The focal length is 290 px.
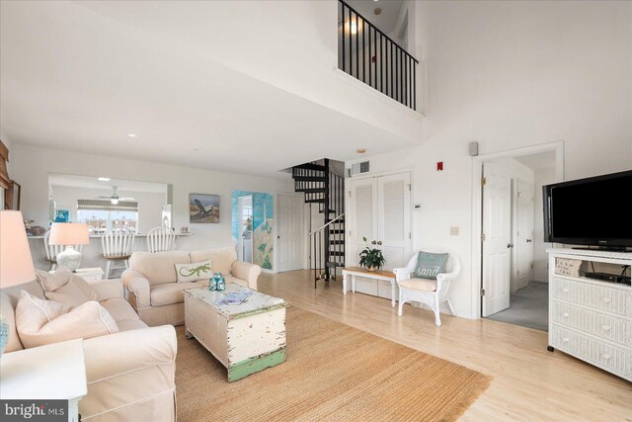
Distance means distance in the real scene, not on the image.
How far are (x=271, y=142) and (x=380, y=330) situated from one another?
2.81 m

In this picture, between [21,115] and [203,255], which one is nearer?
[21,115]

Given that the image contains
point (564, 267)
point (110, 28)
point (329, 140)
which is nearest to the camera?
point (110, 28)

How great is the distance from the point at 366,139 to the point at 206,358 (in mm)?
3180

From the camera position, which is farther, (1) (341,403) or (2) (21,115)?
(2) (21,115)

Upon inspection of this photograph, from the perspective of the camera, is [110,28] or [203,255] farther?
[203,255]

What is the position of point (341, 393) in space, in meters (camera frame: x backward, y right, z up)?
(-2.09, 0.18, -1.31)

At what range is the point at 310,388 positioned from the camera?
2150 millimetres

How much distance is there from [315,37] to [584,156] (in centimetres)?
292

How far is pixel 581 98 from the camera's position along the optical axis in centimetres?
297

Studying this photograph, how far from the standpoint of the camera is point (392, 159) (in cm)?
470

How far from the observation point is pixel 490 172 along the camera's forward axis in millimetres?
3918

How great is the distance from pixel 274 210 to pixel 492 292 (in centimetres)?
494

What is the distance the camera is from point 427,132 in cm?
425

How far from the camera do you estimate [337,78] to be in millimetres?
2979

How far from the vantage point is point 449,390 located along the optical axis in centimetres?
213

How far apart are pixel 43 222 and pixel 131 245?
121 centimetres

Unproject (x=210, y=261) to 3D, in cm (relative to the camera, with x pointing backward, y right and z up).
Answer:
(-413, -149, -72)

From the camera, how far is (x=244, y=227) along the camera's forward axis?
8102mm

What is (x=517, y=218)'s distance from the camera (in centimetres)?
525

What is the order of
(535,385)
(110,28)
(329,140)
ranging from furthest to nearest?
(329,140) > (535,385) > (110,28)

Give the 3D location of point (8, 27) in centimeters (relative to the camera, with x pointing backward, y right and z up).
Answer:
(-172, -182, 108)

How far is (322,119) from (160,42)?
1.68 metres
